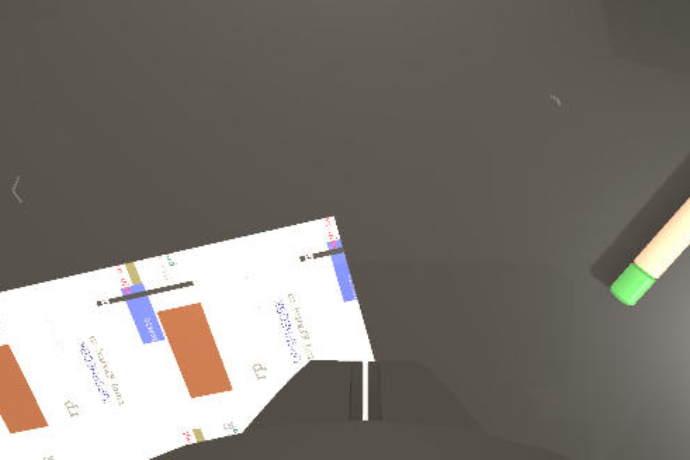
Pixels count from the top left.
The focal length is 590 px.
**By how much should the gripper move forward to bring its tips level with pixel x=499, y=200?
a) 8.1 centimetres
b) 15.2 centimetres**
a

**How far away along the pointing direction is pixel x=92, y=383 from the gripper fingertips?
a) 14.7 centimetres
b) 8.5 centimetres
c) 4.9 centimetres
d) 25.2 centimetres**
b

**Checking: how far is pixel x=246, y=398 from my camera right now?
a) 4.4 centimetres
b) 20.6 centimetres
c) 9.6 centimetres
d) 2.1 centimetres**
b

**To point the jaws dead-on at pixel x=246, y=398, how much should they move horizontally and vertically in the gripper frame?
a) left by 4.1 centimetres, down by 6.2 centimetres
b) right by 4.1 centimetres, up by 6.2 centimetres
c) left by 4.1 centimetres, up by 6.2 centimetres
d) right by 4.1 centimetres, down by 6.2 centimetres**
a

